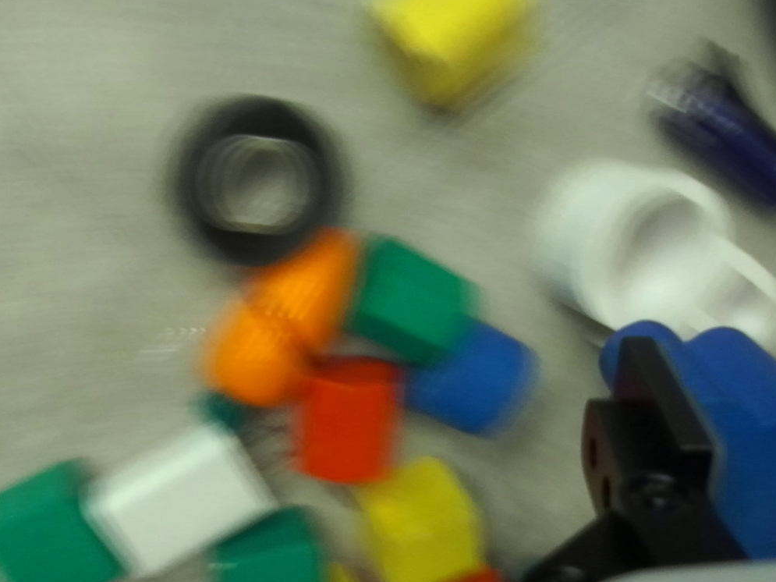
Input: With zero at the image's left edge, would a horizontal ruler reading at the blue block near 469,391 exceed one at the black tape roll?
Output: yes
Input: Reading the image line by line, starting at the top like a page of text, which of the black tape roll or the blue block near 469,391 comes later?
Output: the blue block
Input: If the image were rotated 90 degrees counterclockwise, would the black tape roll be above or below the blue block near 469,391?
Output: below
